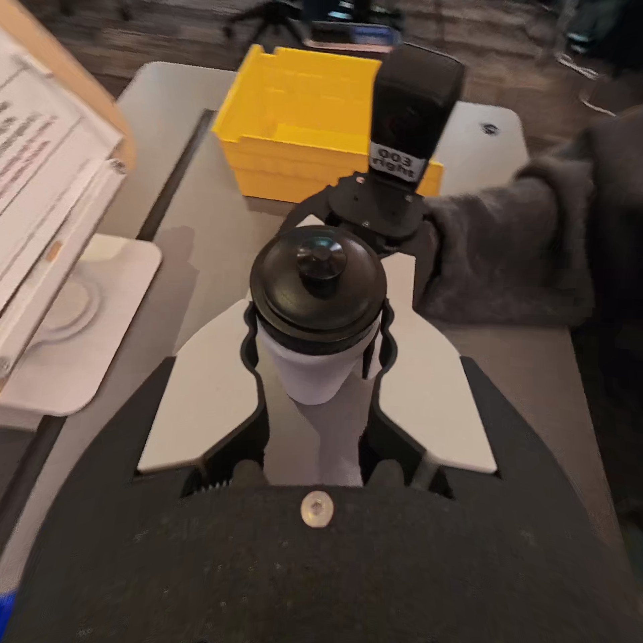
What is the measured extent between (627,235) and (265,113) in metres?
0.533

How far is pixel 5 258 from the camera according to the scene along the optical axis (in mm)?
192

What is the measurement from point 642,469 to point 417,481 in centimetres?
46.3

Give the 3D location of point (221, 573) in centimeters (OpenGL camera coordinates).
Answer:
(-1.5, -3.9, -4.2)

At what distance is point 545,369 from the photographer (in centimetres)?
33.1

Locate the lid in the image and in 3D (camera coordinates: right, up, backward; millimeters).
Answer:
[316,288], at (-2, 14, -118)

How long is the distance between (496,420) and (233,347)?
81mm

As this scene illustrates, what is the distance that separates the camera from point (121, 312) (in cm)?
33.1

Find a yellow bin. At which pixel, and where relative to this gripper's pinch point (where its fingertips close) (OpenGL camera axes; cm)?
[295,122], offset (-4.5, 34.7, -34.0)

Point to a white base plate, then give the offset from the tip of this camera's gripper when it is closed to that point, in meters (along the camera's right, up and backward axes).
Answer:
[87, 313], offset (-0.280, 0.000, -0.181)

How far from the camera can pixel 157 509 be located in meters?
0.052

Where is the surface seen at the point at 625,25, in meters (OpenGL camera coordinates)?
(2.105, 2.049, -1.871)

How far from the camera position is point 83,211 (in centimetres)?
22.4

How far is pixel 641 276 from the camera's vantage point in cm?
29.6

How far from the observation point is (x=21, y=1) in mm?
1922

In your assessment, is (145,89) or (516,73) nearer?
(145,89)

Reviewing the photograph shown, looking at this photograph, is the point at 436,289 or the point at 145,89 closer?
the point at 436,289

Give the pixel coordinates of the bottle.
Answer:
(306, 375)

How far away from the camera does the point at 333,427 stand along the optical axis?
0.965ft

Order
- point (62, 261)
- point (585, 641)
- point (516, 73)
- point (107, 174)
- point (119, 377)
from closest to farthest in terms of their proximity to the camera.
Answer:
point (585, 641) → point (62, 261) → point (107, 174) → point (119, 377) → point (516, 73)

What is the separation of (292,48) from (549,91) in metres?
1.720
